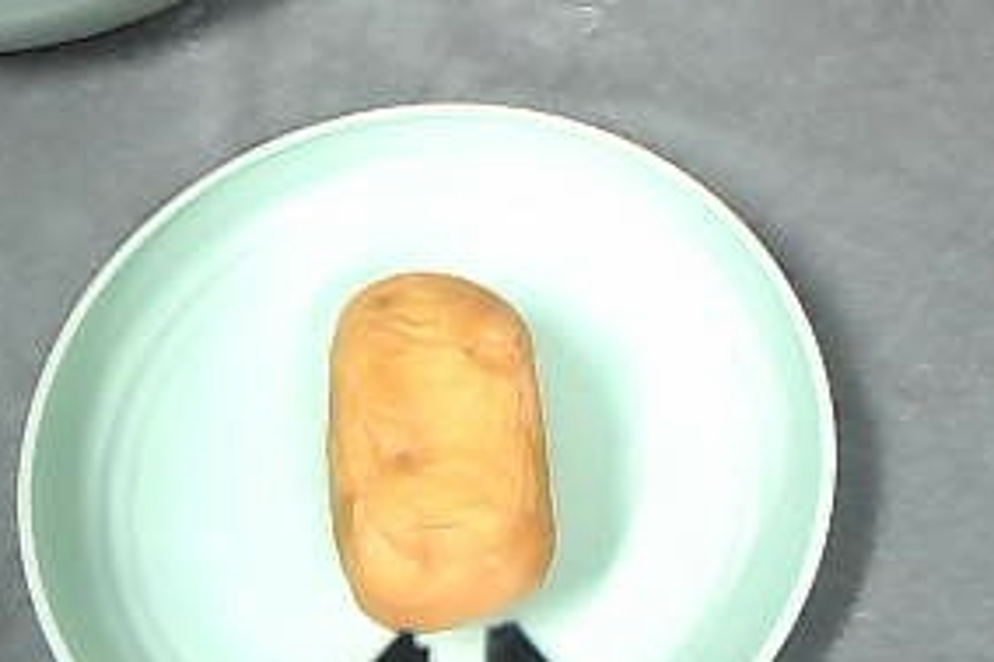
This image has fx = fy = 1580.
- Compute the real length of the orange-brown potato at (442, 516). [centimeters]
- around 8.3 cm
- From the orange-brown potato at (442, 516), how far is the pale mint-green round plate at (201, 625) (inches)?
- That's roughly 3.2 in.
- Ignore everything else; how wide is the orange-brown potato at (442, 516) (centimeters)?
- My estimate is 4.8 cm.
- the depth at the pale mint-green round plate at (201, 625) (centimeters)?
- Looks like 38.7 cm.
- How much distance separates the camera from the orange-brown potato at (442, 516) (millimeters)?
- I'd say 344 mm.
